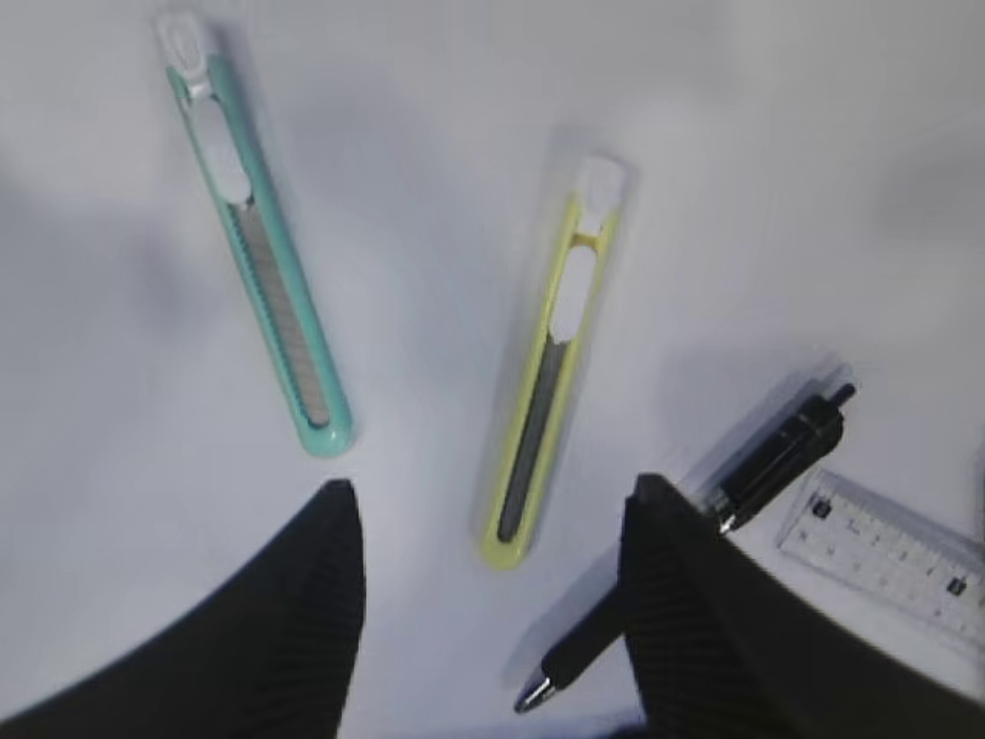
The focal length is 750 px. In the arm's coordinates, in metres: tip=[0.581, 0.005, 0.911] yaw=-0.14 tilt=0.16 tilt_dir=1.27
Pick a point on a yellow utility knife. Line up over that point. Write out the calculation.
Yellow utility knife: at (548, 364)
Spot straight below the gripper: (471, 323)
Offset right in the picture ≈ 0.023 m
Offset up in the picture ≈ -0.010 m
Picture right, in the arm's axes = (cos(yaw), sin(yaw)) = (cos(-0.14), sin(-0.14)) = (0.990, -0.140)
Picture up, in the arm's axes = (-sin(yaw), cos(yaw)) = (0.140, 0.990)
Move = offset right * picture right + offset up * picture up = 0.023 * (0.990, -0.140) + (-0.010) * (0.140, 0.990) = (0.021, -0.013) m
Target = tip + move = (0.581, 0.005) + (0.021, -0.013) = (0.602, -0.008) m
Length of the move = sqrt(0.021^2 + (-0.013)^2) = 0.025 m
Already lined up (within 0.02 m)? 0.025 >= 0.02, so no
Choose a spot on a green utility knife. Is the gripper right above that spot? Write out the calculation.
Green utility knife: at (254, 233)
Spot straight below the gripper: (471, 323)
Offset right in the picture ≈ -0.062 m
Offset up in the picture ≈ 0.029 m
Picture right, in the arm's axes = (cos(yaw), sin(yaw)) = (cos(-0.14), sin(-0.14)) = (0.990, -0.140)
Picture up, in the arm's axes = (-sin(yaw), cos(yaw)) = (0.140, 0.990)
Move = offset right * picture right + offset up * picture up = -0.062 * (0.990, -0.140) + 0.029 * (0.140, 0.990) = (-0.057, 0.037) m
Target = tip + move = (0.581, 0.005) + (-0.057, 0.037) = (0.524, 0.042) m
Length of the move = sqrt((-0.057)^2 + 0.037^2) = 0.068 m
Lined up (within 0.02 m)? 0.068 >= 0.02, so no
